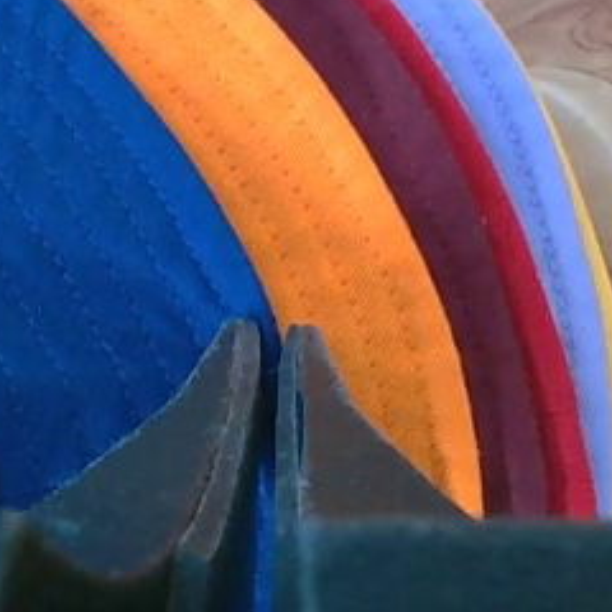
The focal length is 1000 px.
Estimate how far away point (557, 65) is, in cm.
28.0
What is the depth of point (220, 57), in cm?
15.3
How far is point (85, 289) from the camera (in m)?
0.149
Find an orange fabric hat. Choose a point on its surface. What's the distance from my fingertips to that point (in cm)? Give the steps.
Where the fingertips would meet: at (278, 348), depth ≈ 14.9 cm
Orange fabric hat: at (291, 174), depth ≈ 14.8 cm
Ahead = object depth − fingertip depth = 14.8 − 14.9 = -0.1 cm
Right of the fingertips ≈ 0.2 cm
Down from the fingertips ≈ -2.6 cm
Straight-line distance = √(ahead² + right² + down²) = √((-0.1)² + 0.2² + (-2.6)²) = 2.6 cm
